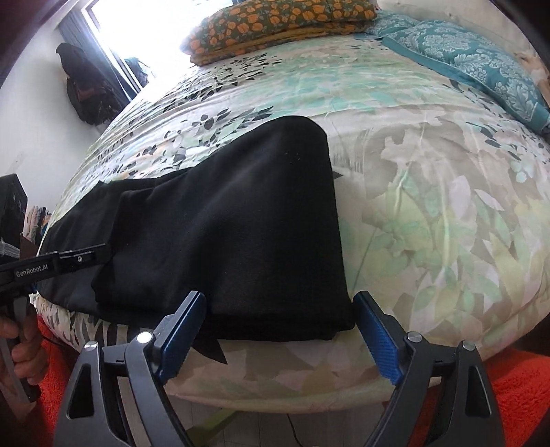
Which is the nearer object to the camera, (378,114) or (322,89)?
(378,114)

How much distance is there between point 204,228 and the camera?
0.460 feet

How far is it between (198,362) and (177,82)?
3.666 ft

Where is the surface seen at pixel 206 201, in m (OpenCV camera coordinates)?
(-0.057, -0.028, 0.161)

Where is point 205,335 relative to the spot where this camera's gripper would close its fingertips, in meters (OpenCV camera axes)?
(-0.054, 0.036, 0.007)

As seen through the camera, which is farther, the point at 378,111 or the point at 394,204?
the point at 378,111

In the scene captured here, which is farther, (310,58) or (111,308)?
(310,58)

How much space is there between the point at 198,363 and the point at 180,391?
0.05 meters

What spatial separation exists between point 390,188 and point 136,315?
0.25 m

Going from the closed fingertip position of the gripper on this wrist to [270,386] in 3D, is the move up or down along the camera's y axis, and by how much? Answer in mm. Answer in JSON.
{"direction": "down", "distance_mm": 67}

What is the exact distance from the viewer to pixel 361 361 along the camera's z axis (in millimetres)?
108

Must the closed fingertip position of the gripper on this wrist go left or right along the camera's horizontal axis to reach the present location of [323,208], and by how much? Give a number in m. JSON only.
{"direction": "right", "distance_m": 0.027}

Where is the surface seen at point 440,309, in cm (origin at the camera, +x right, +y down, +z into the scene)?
(10.7, 4.8, 10.3)

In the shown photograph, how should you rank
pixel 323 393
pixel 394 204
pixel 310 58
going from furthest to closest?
1. pixel 310 58
2. pixel 394 204
3. pixel 323 393

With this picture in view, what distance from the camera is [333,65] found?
384mm

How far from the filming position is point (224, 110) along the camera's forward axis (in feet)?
1.16

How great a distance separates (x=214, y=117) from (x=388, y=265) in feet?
1.24

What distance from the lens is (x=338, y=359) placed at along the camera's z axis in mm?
112

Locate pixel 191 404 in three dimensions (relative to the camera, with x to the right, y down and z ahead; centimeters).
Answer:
(-7.9, 15.3, 13.5)

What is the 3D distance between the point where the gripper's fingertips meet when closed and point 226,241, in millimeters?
48

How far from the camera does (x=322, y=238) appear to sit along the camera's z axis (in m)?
0.12

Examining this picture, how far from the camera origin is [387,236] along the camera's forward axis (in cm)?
14.1

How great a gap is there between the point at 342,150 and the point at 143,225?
0.22 metres

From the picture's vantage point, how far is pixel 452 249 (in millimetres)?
118

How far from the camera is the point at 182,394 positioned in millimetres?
135

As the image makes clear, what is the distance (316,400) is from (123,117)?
4.249 feet

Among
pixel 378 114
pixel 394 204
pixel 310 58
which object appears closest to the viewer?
pixel 394 204
